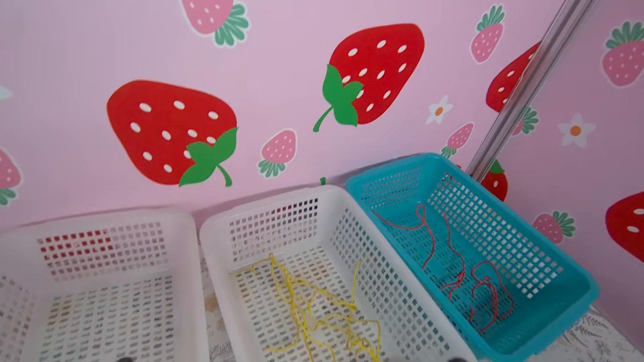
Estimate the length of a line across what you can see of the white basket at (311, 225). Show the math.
Actual span ≈ 26.5 cm
Edges: (236, 357), (430, 298)
Apparent span = √((430 − 236)² + (357 − 298)²) = 203 px
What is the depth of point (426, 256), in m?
0.613
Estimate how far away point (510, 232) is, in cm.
57.3
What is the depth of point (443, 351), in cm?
40.7
